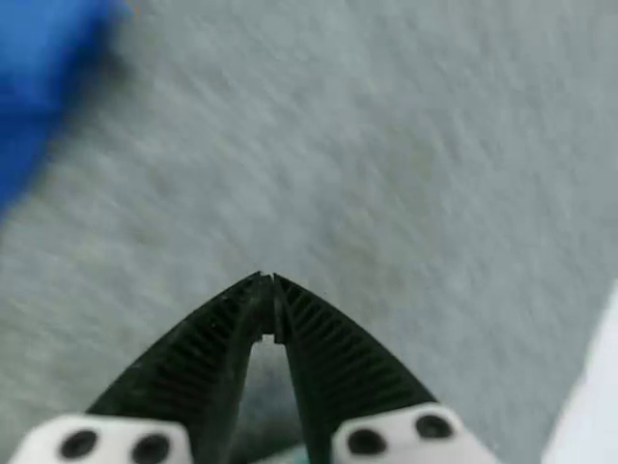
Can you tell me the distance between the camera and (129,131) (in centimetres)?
20.3

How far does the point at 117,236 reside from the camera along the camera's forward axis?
0.21m

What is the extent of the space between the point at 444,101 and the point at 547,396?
26.3 centimetres

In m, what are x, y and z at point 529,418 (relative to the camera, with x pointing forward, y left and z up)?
(0.361, -0.185, -0.157)

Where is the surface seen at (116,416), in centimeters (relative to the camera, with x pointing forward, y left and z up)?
(7.9, 3.4, -3.4)

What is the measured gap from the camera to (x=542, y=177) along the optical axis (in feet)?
1.06

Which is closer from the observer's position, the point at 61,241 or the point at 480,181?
the point at 61,241

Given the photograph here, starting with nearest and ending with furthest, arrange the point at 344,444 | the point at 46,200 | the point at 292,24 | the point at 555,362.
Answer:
the point at 344,444 → the point at 46,200 → the point at 292,24 → the point at 555,362

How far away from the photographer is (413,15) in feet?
0.85

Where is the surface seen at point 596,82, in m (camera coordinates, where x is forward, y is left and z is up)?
(0.331, -0.221, 0.109)

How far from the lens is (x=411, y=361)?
0.30 metres

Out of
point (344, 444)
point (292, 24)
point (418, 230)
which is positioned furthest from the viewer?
point (418, 230)

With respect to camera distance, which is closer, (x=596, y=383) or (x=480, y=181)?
(x=480, y=181)

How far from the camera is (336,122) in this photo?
0.25m

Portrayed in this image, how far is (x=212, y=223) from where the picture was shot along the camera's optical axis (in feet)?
0.73

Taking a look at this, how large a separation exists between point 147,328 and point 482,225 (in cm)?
22.8

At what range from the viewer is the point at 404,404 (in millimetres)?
84

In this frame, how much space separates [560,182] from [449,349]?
0.15 metres

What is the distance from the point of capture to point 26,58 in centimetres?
18.0

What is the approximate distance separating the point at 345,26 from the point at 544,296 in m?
0.26

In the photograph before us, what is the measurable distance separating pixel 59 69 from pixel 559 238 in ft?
1.14

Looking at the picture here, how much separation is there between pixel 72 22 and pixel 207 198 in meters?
0.09

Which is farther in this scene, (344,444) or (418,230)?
(418,230)
